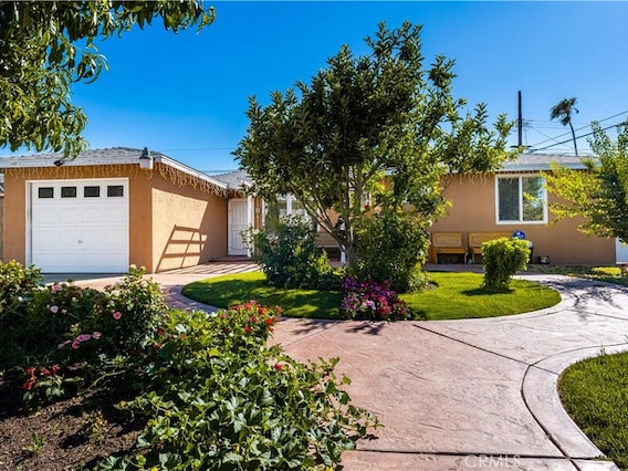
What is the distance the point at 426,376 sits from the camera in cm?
350

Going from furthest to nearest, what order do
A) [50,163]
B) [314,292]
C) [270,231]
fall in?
1. [50,163]
2. [270,231]
3. [314,292]

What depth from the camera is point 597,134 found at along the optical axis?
31.5 ft

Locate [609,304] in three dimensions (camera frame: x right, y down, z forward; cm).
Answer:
(468, 109, 646)

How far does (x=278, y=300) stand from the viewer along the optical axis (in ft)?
21.5

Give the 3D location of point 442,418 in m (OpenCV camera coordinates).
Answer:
(0.88, 1.25, 2.76)

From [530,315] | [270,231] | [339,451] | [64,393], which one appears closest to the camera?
[339,451]

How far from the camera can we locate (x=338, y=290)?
7.39 meters

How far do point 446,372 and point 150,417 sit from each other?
97.1 inches

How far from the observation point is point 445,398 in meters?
3.07

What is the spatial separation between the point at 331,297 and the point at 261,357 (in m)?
3.89

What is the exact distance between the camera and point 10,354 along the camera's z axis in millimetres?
3241

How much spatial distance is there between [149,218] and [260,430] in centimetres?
973

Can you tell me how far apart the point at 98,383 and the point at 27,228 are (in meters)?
10.5

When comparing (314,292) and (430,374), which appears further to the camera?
(314,292)

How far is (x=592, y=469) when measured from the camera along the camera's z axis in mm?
2172

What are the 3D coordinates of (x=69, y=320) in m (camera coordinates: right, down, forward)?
(-2.16, 0.74, 3.50)

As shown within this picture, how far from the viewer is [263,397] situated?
223 centimetres

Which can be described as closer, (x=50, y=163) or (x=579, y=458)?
(x=579, y=458)

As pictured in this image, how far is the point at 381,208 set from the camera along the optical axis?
7.91 metres

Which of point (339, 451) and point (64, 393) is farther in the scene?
point (64, 393)

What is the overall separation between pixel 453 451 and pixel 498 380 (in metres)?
1.27

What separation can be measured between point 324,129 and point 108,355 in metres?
5.21
